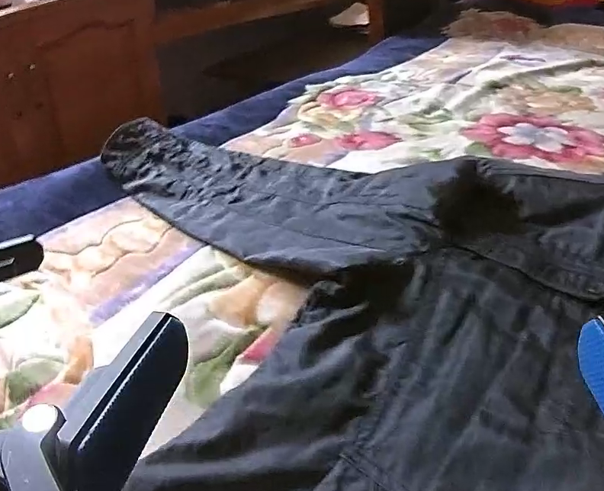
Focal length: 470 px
Query: From where this photo was taken, how far away is the dark jacket at pixel (x=540, y=351), in inches? No need to be exact.
Result: 10 inches.
Query: Depth-wise, which is further back, the point at (x=20, y=353) or the point at (x=190, y=99)?
Result: The point at (x=190, y=99).
